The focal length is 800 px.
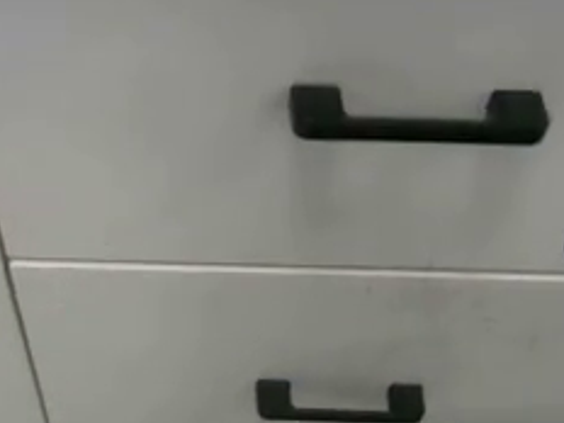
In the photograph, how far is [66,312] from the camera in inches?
16.99

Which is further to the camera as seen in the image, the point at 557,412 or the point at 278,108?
the point at 557,412

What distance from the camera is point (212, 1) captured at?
294 mm

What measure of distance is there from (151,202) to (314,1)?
127 mm

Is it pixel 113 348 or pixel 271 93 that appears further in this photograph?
pixel 113 348

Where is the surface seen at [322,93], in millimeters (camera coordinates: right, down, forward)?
(15, -47, 329)

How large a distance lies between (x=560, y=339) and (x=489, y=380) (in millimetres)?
53

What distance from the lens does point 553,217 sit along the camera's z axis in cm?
40.1

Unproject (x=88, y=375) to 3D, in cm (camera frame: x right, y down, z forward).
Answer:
(-12.0, 10.1, 47.6)

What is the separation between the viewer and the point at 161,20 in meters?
0.298

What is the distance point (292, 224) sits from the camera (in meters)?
0.391

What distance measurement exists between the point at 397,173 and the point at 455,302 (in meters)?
0.111

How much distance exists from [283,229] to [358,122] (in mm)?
84

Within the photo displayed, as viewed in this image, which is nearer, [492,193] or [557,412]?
[492,193]

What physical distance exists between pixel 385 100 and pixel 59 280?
0.194m

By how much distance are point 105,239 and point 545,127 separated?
8.18 inches

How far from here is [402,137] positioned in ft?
1.093

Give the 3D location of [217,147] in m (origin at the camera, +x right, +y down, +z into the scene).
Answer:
(-0.029, -0.027, 0.349)

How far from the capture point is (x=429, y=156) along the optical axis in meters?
0.363

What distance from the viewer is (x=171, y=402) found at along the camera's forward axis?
1.658 feet

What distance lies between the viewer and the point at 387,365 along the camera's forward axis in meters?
0.486
